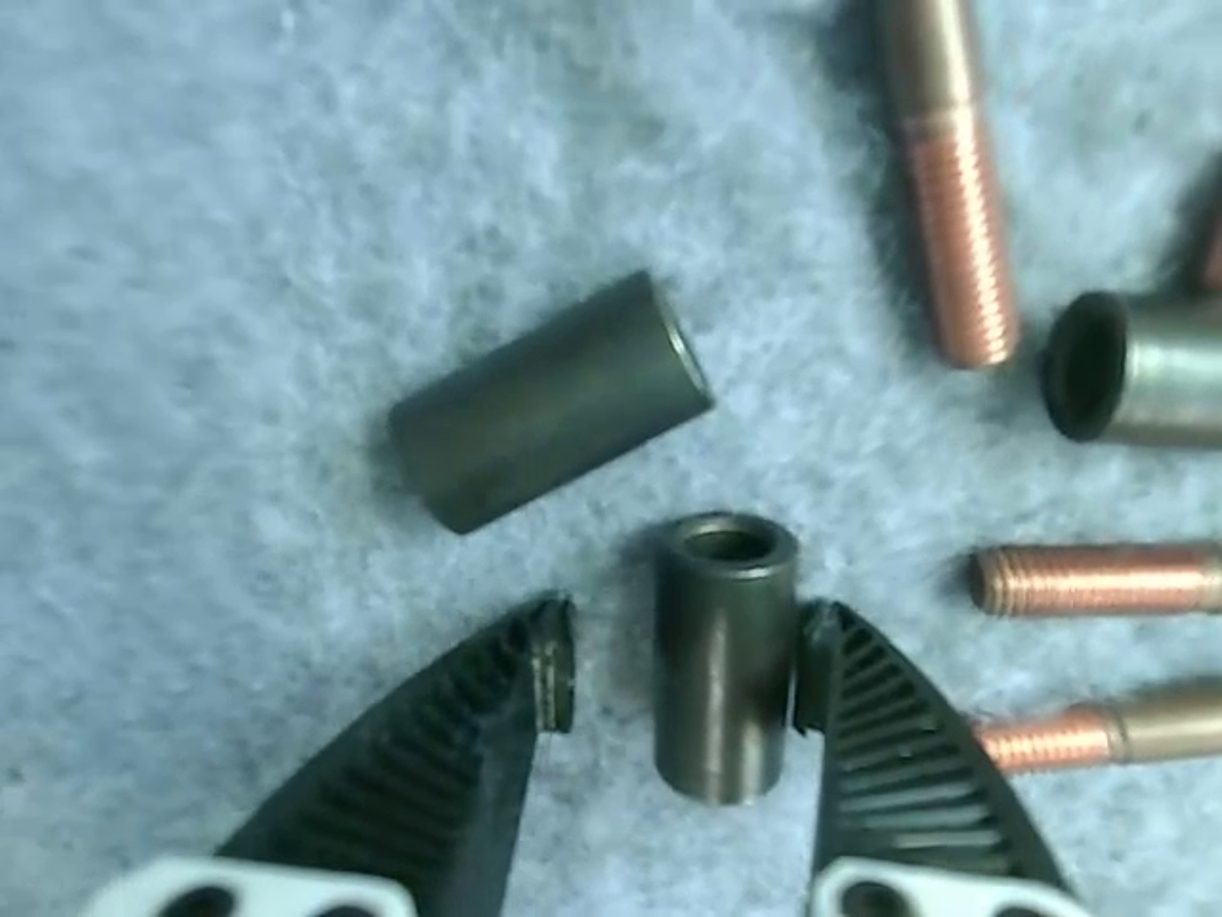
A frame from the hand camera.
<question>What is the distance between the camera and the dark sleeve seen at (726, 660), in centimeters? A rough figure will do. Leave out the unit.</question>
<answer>10</answer>
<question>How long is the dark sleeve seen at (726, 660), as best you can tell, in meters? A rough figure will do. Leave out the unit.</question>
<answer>0.04</answer>
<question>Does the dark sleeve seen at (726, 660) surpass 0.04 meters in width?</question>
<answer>no</answer>
